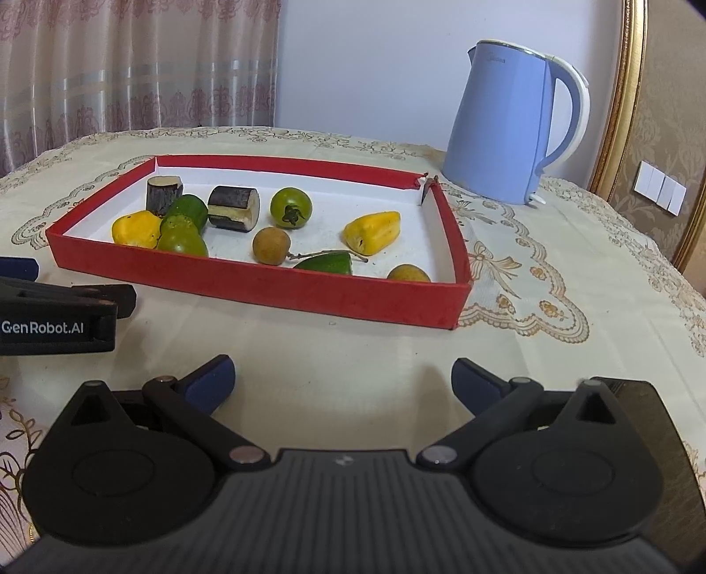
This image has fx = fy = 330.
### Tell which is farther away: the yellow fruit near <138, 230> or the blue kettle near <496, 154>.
The blue kettle is further away.

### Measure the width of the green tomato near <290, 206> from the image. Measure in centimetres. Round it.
Roughly 3 centimetres.

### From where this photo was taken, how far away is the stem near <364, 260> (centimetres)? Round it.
It's roughly 24 centimetres from the lens.

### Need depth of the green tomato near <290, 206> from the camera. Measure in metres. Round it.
Around 0.25 metres.

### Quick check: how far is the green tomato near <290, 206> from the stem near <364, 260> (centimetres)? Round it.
Best guess: 7 centimetres.

